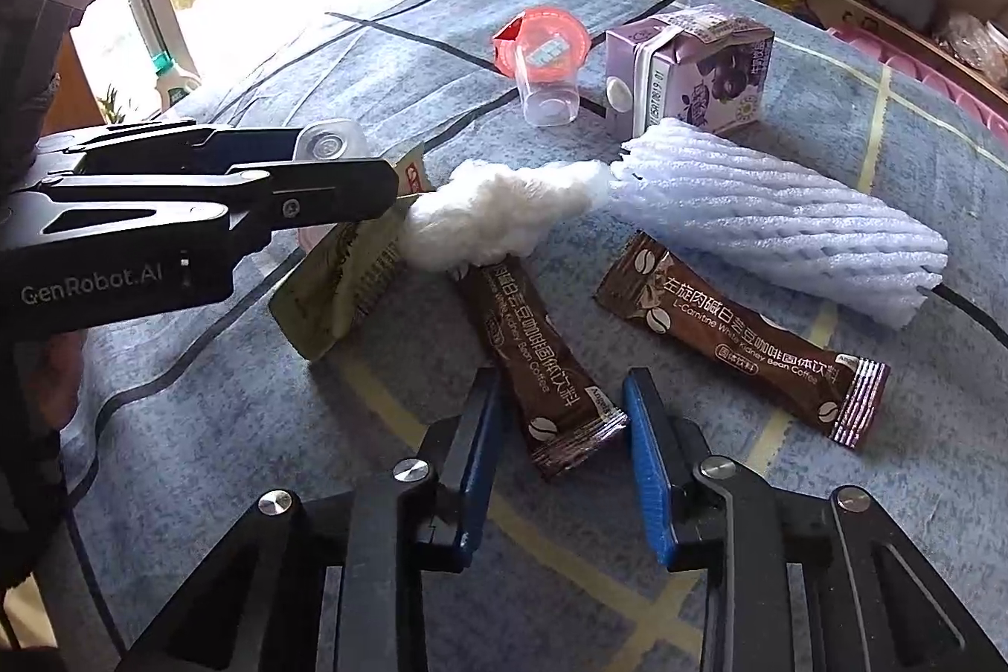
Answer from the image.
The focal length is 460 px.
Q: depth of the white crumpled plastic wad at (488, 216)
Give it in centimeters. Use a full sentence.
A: From where the picture was taken, the white crumpled plastic wad at (488, 216) is about 12.9 centimeters away.
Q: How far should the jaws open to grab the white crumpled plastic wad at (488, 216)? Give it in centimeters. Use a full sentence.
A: A gripper closing on the white crumpled plastic wad at (488, 216) needs an opening of about 2.8 centimeters.
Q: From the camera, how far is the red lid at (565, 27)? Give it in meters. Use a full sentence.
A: The estimated depth of the red lid at (565, 27) from the camera is 0.193 meters.
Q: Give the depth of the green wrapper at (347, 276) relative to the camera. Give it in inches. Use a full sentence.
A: The green wrapper at (347, 276) sits 5.1 inches from the camera.
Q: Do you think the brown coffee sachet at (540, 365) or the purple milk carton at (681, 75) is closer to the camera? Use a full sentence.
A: Of the brown coffee sachet at (540, 365) and the purple milk carton at (681, 75), the lower depth value goes to the brown coffee sachet.
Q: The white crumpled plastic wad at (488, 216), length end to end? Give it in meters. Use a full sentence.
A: Physically, the white crumpled plastic wad at (488, 216) is about 0.064 meters in length.
